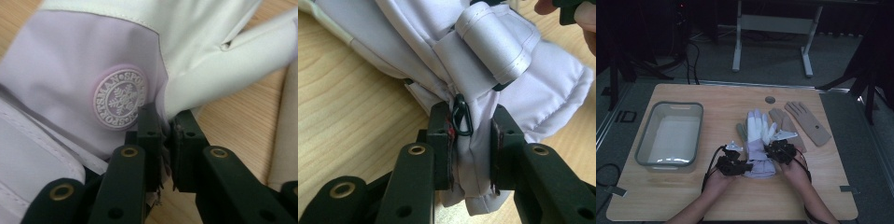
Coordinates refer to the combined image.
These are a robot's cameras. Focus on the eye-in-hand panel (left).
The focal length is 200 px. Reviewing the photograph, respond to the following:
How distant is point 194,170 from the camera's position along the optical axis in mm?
79

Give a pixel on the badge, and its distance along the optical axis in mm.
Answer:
(119, 99), 83 mm

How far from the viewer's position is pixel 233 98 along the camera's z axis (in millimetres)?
163

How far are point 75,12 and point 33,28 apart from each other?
1.6 centimetres

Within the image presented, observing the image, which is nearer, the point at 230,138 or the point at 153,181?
the point at 153,181

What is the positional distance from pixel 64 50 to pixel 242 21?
7.2cm

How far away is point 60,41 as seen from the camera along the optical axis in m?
0.068

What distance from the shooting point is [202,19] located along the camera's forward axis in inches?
3.28

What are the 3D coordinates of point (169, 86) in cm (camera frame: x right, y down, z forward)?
(0.9, -1.1, 8.9)

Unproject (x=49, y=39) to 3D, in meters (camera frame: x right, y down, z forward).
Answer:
(-0.034, -0.025, 0.067)

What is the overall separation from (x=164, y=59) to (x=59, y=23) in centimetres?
4.2

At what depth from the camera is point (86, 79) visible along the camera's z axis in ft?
0.241

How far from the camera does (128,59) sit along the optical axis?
0.252 feet

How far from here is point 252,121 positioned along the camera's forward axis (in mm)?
155

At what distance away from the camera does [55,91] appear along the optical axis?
3.37 inches

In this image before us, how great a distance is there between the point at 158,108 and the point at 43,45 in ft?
0.170

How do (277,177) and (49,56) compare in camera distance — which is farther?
(277,177)

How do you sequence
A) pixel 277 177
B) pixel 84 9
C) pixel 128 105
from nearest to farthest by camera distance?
pixel 84 9
pixel 128 105
pixel 277 177
